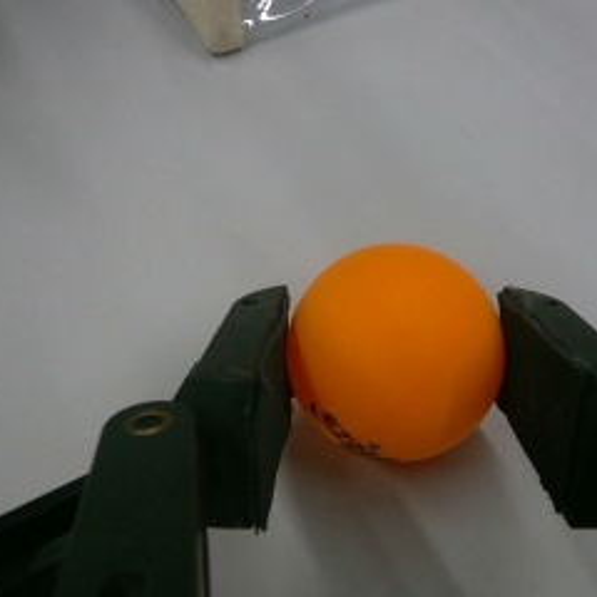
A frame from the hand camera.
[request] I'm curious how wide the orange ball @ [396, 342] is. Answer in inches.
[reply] That'd be about 1.3 in.
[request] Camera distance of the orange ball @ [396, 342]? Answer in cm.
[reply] The depth is 7.2 cm.
